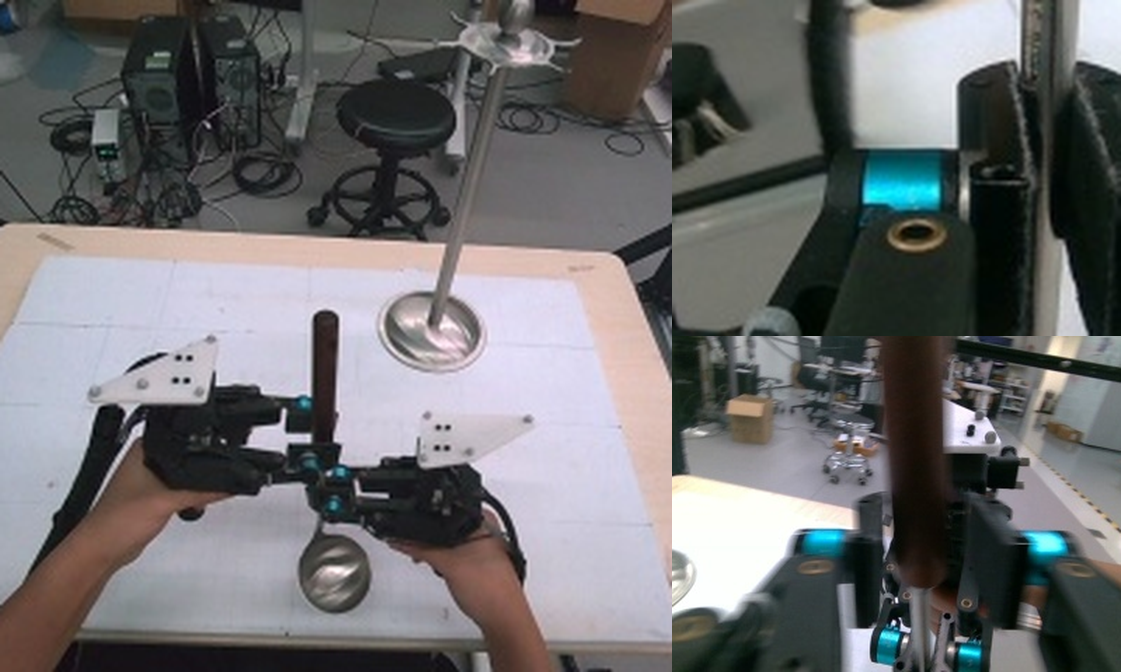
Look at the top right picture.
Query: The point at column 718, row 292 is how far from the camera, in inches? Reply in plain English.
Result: I'd estimate 53.5 inches.
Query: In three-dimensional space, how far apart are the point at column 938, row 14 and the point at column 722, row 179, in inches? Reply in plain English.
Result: Close to 49.9 inches.
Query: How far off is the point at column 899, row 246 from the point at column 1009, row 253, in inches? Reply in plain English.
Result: Around 0.7 inches, point to point.
